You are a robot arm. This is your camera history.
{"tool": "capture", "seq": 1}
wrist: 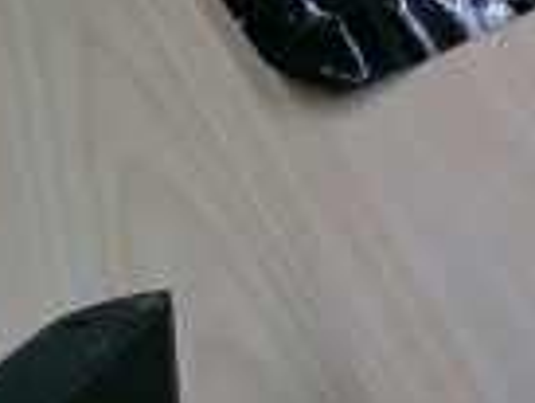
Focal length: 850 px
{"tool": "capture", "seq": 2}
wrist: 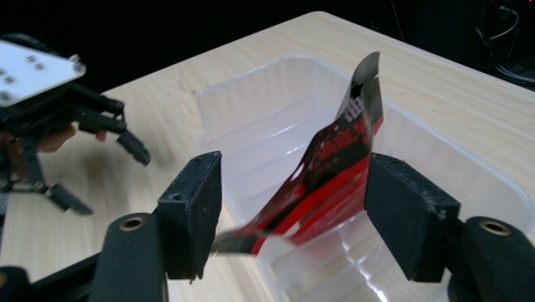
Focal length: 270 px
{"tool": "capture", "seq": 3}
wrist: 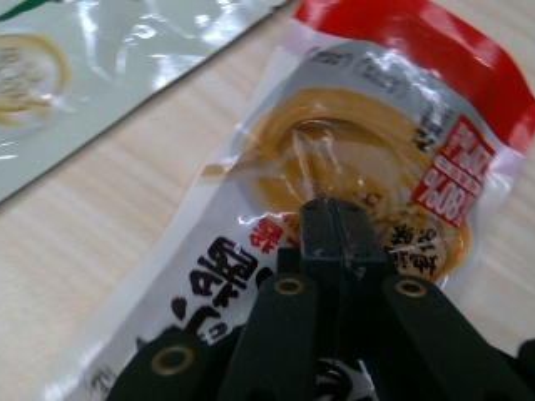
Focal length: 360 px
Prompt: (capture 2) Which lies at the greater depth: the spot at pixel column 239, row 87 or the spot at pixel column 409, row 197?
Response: spot at pixel column 239, row 87

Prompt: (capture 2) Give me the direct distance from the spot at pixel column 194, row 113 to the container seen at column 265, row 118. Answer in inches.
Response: 6.4

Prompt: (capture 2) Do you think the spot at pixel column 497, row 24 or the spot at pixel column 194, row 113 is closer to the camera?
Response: spot at pixel column 194, row 113

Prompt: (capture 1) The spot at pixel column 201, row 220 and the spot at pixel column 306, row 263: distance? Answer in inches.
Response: 0.9

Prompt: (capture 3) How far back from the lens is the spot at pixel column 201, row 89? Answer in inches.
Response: 5.0

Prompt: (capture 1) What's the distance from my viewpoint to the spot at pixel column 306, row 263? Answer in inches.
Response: 6.1

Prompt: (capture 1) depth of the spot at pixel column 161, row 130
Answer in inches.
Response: 7.2

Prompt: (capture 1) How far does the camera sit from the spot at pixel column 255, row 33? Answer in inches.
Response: 7.2

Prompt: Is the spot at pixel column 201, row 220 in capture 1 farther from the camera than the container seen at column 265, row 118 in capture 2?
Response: no

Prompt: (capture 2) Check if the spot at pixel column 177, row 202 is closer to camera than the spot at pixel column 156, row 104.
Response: yes

